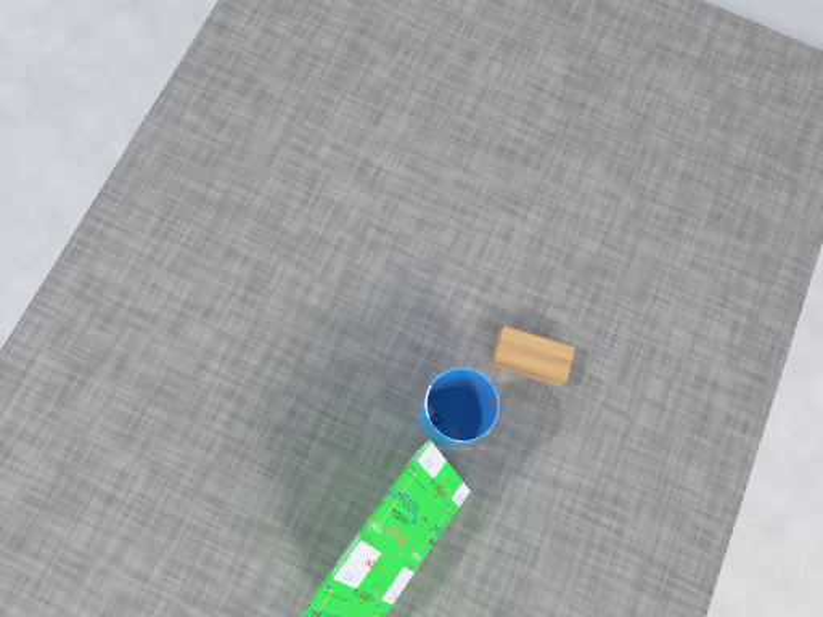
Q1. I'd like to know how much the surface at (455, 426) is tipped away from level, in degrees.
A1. 0

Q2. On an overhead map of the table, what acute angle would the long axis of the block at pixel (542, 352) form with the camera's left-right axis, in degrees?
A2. 16

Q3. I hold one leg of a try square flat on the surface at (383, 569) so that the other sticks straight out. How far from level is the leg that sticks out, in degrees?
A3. 24

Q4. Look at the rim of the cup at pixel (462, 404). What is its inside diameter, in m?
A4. 0.051

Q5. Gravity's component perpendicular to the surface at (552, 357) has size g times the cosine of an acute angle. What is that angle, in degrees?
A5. 0

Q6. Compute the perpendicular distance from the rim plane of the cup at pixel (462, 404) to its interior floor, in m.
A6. 0.075

